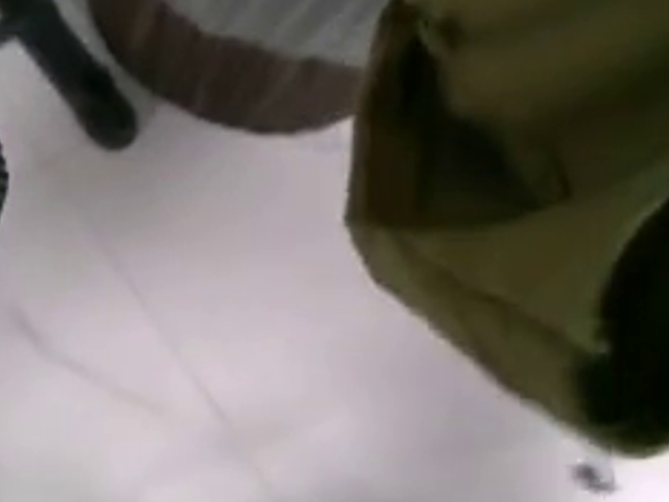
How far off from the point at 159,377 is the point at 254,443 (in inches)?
3.73

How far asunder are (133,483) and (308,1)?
0.389m

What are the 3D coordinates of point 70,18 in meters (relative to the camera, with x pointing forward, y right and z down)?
(0.805, -0.235, -0.207)

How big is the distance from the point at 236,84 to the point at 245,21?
104 millimetres

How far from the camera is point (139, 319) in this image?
764mm

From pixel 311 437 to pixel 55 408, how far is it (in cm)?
21.1

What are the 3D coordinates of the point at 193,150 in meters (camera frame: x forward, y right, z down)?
(0.826, -0.126, -0.091)

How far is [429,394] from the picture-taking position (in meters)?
0.843

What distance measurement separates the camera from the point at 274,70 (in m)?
0.724

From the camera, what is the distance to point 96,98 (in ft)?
2.546

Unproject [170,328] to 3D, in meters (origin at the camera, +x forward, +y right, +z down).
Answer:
(0.772, -0.135, 0.064)

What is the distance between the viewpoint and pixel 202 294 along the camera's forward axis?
0.791 m

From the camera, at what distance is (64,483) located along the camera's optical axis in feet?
2.314

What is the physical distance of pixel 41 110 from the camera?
0.783 metres

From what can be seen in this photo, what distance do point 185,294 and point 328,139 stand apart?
0.211 meters

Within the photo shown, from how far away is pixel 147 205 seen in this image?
2.611ft

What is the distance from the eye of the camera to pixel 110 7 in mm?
747
